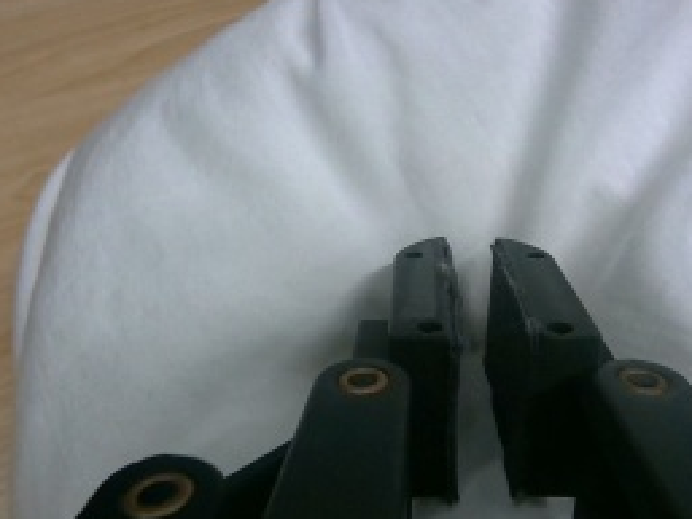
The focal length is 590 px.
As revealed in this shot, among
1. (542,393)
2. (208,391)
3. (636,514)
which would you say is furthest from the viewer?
(208,391)

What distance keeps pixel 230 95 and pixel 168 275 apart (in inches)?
1.85

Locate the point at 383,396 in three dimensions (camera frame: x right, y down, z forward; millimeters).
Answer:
(5, 16, 68)

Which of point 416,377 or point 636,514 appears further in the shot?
point 416,377

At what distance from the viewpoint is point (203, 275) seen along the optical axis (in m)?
0.124

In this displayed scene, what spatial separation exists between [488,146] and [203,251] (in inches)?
2.64

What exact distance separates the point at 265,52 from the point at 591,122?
0.080m

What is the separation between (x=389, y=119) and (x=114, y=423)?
0.084 metres

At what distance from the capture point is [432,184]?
13.0 centimetres

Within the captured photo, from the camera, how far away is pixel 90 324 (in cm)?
11.9

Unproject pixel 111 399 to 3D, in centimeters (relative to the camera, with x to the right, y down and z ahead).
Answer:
(-4.2, 2.5, 11.0)

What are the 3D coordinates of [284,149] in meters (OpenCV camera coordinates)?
(-0.013, -0.025, 0.135)

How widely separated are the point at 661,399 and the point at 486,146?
0.265 ft

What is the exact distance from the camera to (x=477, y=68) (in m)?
0.137

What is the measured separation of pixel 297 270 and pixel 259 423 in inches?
1.32

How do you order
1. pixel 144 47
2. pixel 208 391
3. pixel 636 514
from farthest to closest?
1. pixel 144 47
2. pixel 208 391
3. pixel 636 514

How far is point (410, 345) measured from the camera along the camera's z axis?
0.256 ft

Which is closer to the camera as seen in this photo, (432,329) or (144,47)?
(432,329)

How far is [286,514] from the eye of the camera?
5.4cm

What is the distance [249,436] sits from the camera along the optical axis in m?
0.104

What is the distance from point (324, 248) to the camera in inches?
5.00

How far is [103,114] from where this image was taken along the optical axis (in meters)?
0.240

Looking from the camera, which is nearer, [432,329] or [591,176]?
[432,329]
